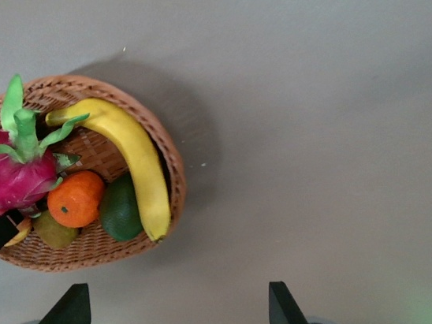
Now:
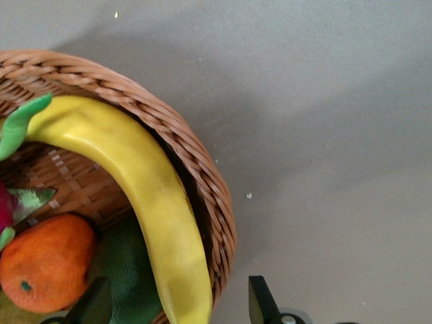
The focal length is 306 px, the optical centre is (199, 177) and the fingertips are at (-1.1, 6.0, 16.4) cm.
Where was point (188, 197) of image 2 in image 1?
[160, 161]
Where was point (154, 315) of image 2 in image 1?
[138, 233]
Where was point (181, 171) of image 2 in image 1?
[156, 146]
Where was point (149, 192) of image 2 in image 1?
[137, 157]
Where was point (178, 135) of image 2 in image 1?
[153, 127]
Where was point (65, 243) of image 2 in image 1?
[87, 186]
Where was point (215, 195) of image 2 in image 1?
[173, 161]
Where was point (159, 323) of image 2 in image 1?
[141, 239]
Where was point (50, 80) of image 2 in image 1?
[85, 92]
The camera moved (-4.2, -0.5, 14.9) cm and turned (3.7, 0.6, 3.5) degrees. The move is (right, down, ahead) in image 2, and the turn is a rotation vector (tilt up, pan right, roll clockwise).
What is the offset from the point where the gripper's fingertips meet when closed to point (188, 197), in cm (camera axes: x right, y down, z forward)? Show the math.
In image 1: (160, 161)
Lens distortion: small
With the camera's turn undone = (160, 161) rotated by (-3.7, -0.6, -3.5) degrees = (156, 183)
Parallax in x = 156 − 188 = -32 px
Pixels from centre = 156 − 199 = -43 px
Depth = (focal length × move right − pixels from centre × move ahead) ÷ parallax = (306 × (-4.2) − (-43) × 14.9) ÷ (-32) = (-1285.2 − (-640.7)) ÷ (-32) = -644.5 ÷ (-32) = 20.1 cm
Right of the camera = (x − centre x) × depth ÷ focal length = (188 − 199) × 20.1 ÷ 306 = -0.7 cm
Down from the camera = (y − centre y) × depth ÷ focal length = (197 − 177) × 20.1 ÷ 306 = 1.3 cm
Offset = (right, down, depth) − fingertips = (-0.7, 1.3, 20.1) − (-1.1, 6.0, 16.4) = (0.4, -4.7, 3.7) cm
Between the fingers? no
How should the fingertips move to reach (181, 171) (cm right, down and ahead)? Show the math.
In image 1: (156, 146)
Lens distortion: small
With the camera's turn undone = (156, 146) rotated by (-3.7, -0.6, -3.5) degrees = (152, 169)
Parallax in x = 152 − 181 = -29 px
Pixels from centre = 152 − 199 = -47 px
Depth = (focal length × move right − pixels from centre × move ahead) ÷ parallax = (306 × (-4.2) − (-47) × 14.9) ÷ (-29) = (-1285.2 − (-700.3)) ÷ (-29) = -584.9 ÷ (-29) = 20.2 cm
Right of the camera = (x − centre x) × depth ÷ focal length = (181 − 199) × 20.2 ÷ 306 = -1.2 cm
Down from the camera = (y − centre y) × depth ÷ focal length = (171 − 177) × 20.2 ÷ 306 = -0.4 cm
Offset = (right, down, depth) − fingertips = (-1.2, -0.4, 20.2) − (-1.1, 6.0, 16.4) = (-0.1, -6.4, 3.8) cm
Between the fingers? no
